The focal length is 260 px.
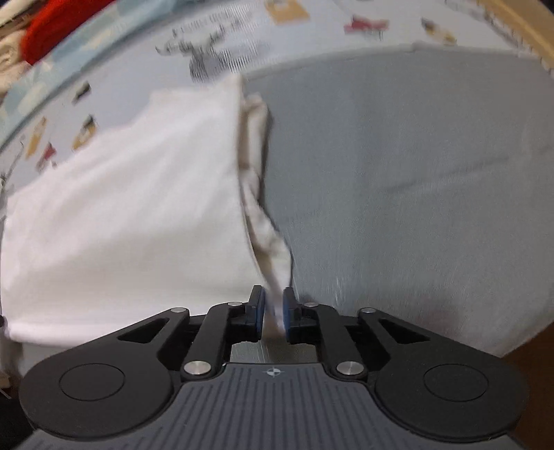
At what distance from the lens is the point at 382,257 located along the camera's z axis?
20.2 cm

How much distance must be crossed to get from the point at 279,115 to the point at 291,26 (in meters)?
0.213

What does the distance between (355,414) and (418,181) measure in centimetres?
22.5

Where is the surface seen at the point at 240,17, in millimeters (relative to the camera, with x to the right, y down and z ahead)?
(-62, -402, 355)

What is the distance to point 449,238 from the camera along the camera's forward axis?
19.3 cm

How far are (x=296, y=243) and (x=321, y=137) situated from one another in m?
0.111

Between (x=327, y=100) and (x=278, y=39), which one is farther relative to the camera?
(x=278, y=39)

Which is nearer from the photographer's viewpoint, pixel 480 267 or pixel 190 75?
pixel 480 267

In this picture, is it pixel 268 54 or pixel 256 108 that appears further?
pixel 268 54

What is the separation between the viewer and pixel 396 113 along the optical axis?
0.238 meters

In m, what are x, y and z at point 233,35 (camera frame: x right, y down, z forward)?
(-0.067, -0.330, 0.336)

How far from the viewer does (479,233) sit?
187 mm

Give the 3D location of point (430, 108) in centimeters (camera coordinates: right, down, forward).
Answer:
(18.0, -14.3, 23.2)

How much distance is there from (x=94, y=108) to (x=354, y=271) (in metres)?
0.507

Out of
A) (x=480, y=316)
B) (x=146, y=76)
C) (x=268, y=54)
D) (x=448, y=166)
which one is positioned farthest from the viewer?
(x=146, y=76)

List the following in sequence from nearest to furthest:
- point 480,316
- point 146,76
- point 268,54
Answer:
point 480,316, point 268,54, point 146,76

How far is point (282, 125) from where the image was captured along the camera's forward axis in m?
0.258

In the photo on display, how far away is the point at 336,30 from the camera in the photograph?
298 millimetres

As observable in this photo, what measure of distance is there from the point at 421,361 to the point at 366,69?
327 millimetres

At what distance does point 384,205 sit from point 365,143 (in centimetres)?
6.8

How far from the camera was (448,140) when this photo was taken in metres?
0.218

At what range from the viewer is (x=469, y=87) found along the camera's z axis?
0.231 meters

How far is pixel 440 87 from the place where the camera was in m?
0.239
